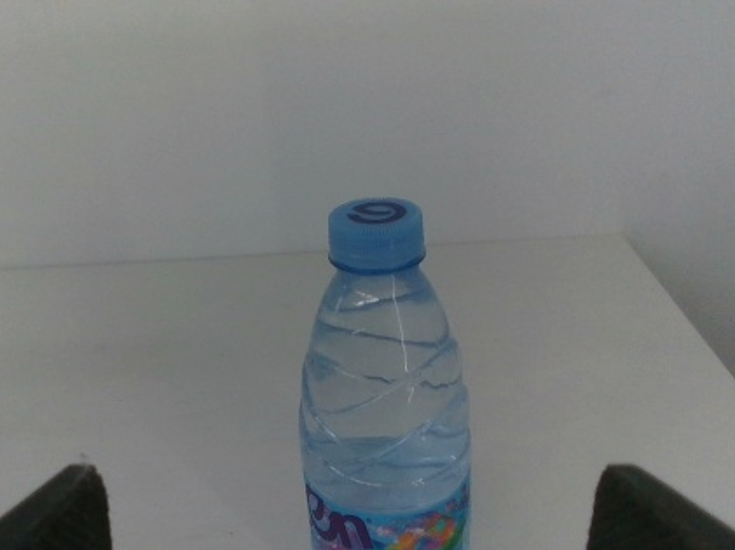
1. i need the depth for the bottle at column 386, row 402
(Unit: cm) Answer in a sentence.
The range from the camera to the bottle at column 386, row 402 is 26.7 centimetres.
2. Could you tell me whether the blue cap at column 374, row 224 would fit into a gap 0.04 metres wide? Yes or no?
yes
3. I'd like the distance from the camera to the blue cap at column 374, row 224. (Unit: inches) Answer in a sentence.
The blue cap at column 374, row 224 lies at roughly 9.8 inches from the camera.
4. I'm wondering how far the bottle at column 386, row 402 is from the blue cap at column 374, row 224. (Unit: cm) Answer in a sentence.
A string stretched from the blue cap at column 374, row 224 to the bottle at column 386, row 402 would measure 6.1 centimetres.
